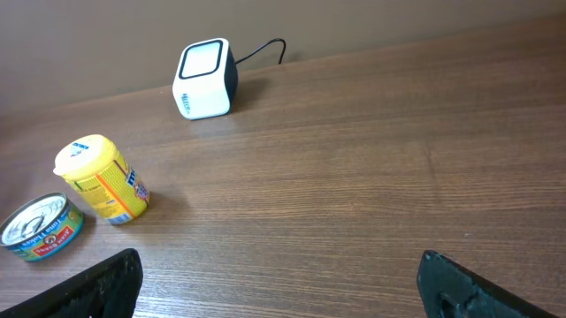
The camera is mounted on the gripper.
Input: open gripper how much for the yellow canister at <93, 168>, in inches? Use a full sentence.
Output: Edge to edge, the yellow canister at <93, 168> spans 2.2 in.
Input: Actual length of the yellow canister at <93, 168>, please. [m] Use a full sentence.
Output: At its longest, the yellow canister at <93, 168> measures roughly 0.101 m.
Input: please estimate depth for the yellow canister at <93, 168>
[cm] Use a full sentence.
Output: Looking through the camera, the yellow canister at <93, 168> is about 27.6 cm away.
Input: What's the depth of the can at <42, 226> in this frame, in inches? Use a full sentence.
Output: The estimated depth of the can at <42, 226> from the camera is 12.0 in.
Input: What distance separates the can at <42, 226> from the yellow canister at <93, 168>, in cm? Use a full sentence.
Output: The direct distance between the can at <42, 226> and the yellow canister at <93, 168> works out to 10.3 cm.
